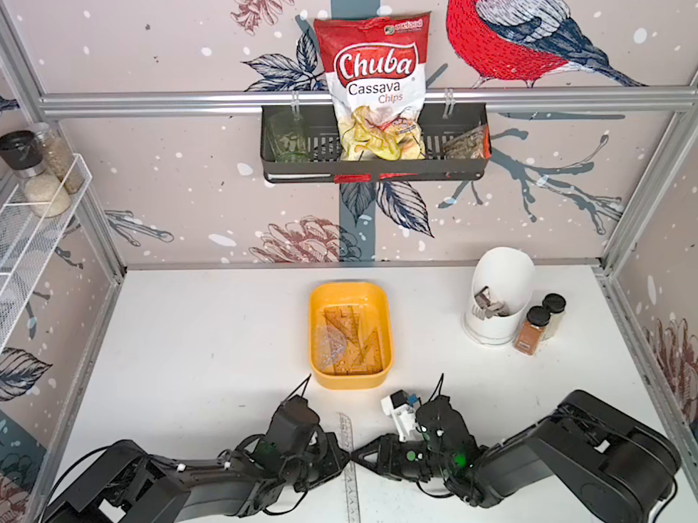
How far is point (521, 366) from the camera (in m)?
1.06
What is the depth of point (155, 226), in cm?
120.2
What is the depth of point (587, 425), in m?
0.59
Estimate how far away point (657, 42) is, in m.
0.90
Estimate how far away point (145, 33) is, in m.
0.88
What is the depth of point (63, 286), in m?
1.07
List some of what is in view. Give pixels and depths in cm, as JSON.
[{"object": "pink triangle set square", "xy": [364, 346], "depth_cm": 107.7}, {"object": "pink flat set square", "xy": [332, 343], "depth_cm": 107.9}, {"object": "yellow plastic storage box", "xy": [350, 322], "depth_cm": 111.9}, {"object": "red Chuba chips bag", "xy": [375, 65], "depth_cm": 81.6}, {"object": "black hanging basket", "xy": [297, 143], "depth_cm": 91.8}, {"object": "brown spice jar", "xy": [528, 340], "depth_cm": 103.5}]
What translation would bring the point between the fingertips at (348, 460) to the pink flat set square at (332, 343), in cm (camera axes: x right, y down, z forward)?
-3.1, -19.3, 17.2
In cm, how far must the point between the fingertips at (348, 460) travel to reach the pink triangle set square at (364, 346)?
25.5
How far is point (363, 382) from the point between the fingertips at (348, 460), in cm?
16.5
